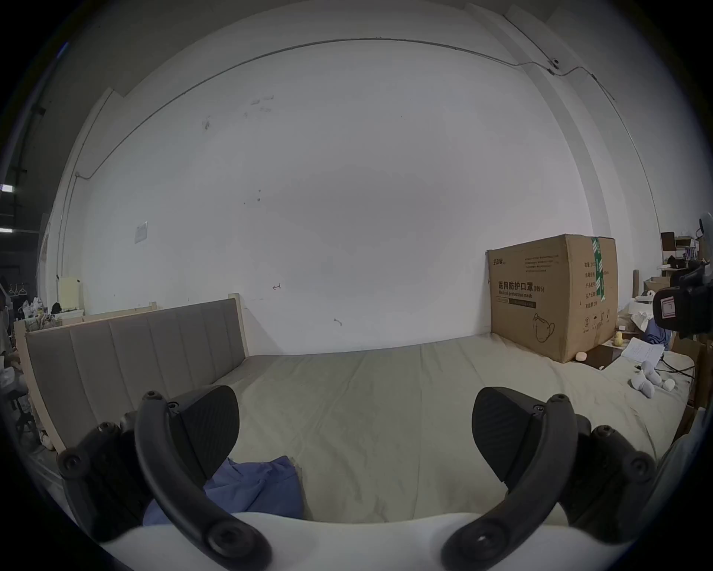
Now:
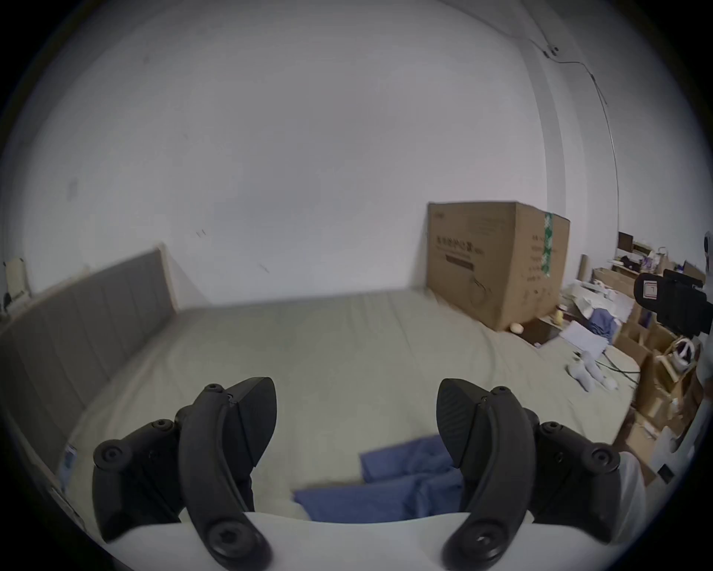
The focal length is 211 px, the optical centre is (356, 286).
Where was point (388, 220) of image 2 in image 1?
[451, 271]
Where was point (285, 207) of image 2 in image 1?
[357, 264]
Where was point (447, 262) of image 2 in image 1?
[511, 305]
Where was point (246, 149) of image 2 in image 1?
[316, 211]
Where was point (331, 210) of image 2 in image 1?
[399, 266]
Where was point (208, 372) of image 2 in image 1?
[283, 409]
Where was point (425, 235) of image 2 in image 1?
[487, 281]
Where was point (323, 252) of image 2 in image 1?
[393, 305]
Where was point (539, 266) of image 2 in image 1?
[594, 291]
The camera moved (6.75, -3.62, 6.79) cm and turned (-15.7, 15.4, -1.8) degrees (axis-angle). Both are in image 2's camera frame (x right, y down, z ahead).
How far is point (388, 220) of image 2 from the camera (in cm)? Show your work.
In image 1: (451, 271)
Lens distortion: small
With the camera's turn undone = (451, 271) rotated by (15.7, -15.4, 1.8) degrees = (393, 216)
Disparity in x = 393 - 388 = 5 px, too small to triangulate
Depth: about 111.5 cm
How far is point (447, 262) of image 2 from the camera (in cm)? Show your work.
In image 1: (511, 305)
Lens distortion: too large to triangulate
Depth: about 103.4 cm
